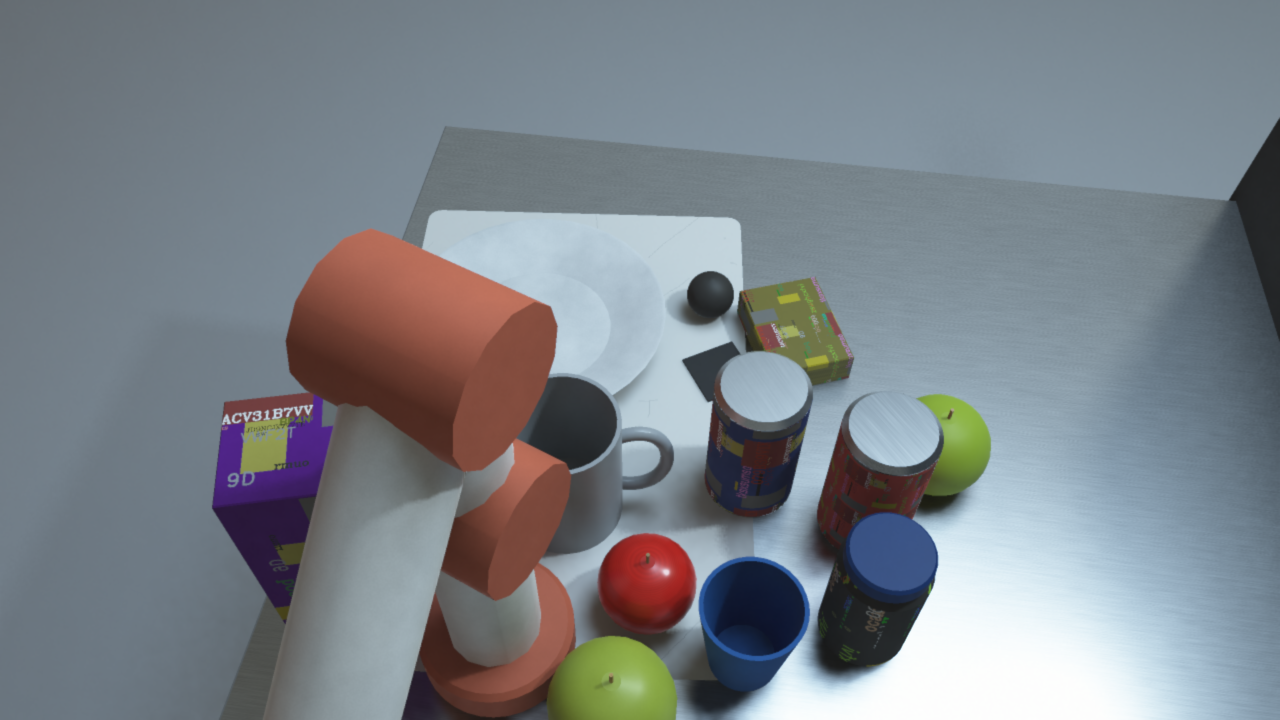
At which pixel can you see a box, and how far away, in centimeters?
(796, 328), 84.6 centimeters

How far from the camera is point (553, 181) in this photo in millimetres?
993

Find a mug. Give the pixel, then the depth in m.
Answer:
(577, 440), 0.776 m

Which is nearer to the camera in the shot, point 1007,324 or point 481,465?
point 481,465

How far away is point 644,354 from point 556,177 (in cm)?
24.8

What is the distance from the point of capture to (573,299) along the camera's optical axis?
89.5 centimetres

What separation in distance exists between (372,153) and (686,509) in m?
1.416

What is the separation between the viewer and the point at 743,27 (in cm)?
223.9

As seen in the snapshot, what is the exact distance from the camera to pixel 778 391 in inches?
27.20

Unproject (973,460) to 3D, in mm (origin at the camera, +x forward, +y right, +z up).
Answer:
(739, 236, -71)

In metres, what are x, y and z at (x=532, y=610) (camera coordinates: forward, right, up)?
(0.644, -0.066, -0.155)

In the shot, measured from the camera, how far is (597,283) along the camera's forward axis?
35.57 inches

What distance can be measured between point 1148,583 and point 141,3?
7.572 feet

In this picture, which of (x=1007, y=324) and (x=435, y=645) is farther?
(x=1007, y=324)

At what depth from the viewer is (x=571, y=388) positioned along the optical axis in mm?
725

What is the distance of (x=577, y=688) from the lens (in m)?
0.620

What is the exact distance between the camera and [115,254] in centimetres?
181.7

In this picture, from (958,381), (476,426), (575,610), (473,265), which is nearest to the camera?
(476,426)

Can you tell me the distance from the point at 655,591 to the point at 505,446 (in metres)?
0.245
